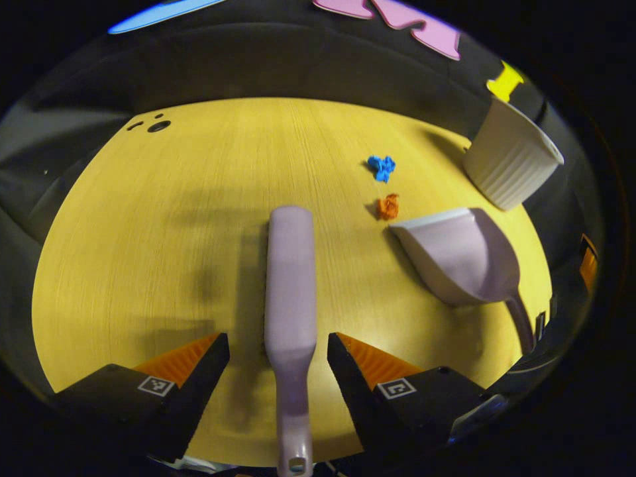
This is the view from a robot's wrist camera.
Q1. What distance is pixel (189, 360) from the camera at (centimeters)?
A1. about 7.9 cm

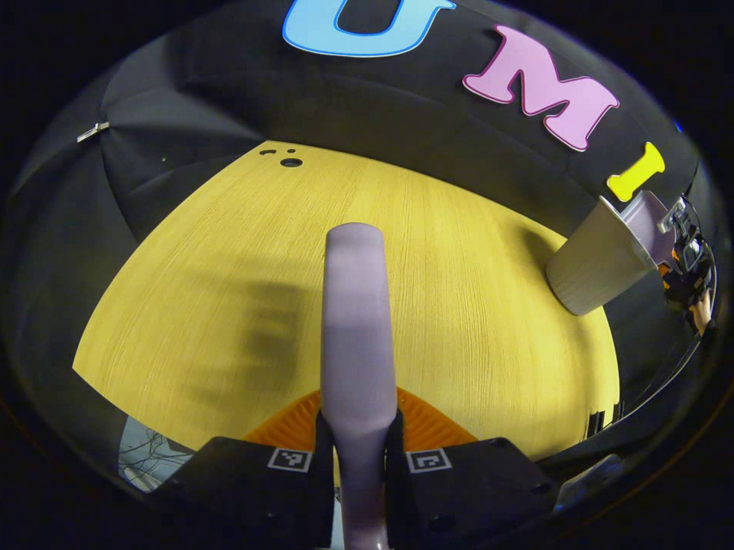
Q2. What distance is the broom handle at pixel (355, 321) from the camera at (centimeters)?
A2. about 11.1 cm

